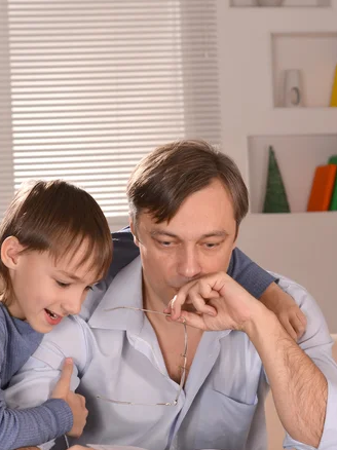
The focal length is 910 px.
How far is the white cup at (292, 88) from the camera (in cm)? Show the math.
Edges: (292, 69), (292, 107)
Real span ≈ 20.1 cm
Apparent span = 107 - 69 = 38 px
Depth = focal length × real span / apparent span = 910 × 20.1 / 38 = 481.3 cm
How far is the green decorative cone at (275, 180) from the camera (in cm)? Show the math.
Edges: (272, 147), (272, 213)
Real span ≈ 35.0 cm
Apparent span = 213 - 147 = 66 px
Depth = focal length × real span / apparent span = 910 × 35.0 / 66 = 482.6 cm
